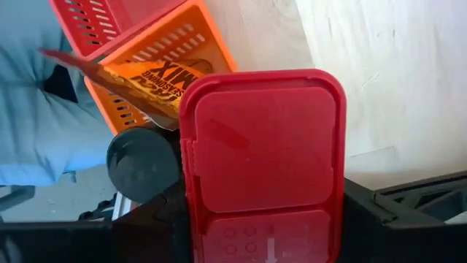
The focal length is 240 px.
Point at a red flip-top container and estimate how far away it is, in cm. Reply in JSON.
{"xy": [263, 117], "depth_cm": 6.3}
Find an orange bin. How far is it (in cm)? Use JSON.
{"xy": [182, 37], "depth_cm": 19.1}
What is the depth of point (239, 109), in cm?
6.2
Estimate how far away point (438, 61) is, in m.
0.19
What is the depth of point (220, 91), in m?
0.06
